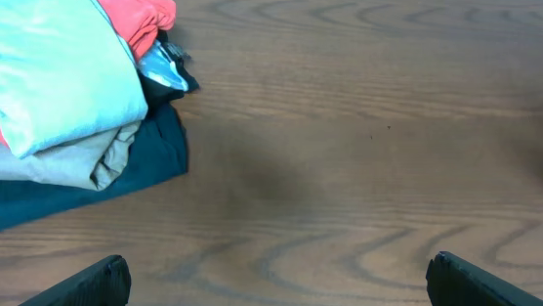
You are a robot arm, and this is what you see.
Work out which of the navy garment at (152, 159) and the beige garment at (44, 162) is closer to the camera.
beige garment
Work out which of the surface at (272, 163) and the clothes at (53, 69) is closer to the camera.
clothes at (53, 69)
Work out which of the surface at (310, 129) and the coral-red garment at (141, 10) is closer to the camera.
coral-red garment at (141, 10)
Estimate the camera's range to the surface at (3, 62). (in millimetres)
312
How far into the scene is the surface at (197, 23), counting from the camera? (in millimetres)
573
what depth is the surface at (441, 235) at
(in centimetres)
41.7
